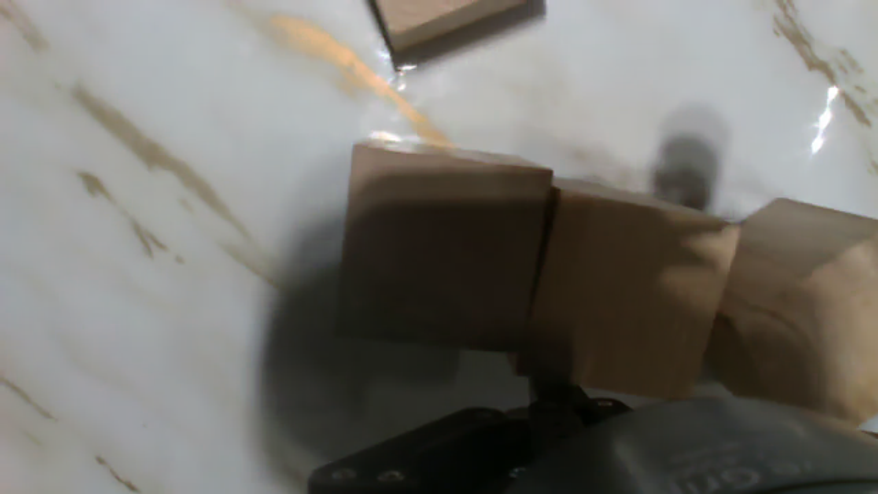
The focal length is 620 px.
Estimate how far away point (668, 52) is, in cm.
23.4
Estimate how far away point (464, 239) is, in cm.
18.1
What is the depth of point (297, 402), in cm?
25.3
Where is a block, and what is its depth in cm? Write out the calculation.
Pixel: (446, 205)
Endpoints: (434, 343), (453, 150)
Size in pixels = √((453 − 434)² + (343 − 150)²) = 194 px
Actual size ≈ 5.8 cm
Depth = focal length × actual size ÷ size in pixels = 620 × 5.8 ÷ 194 = 18.5 cm
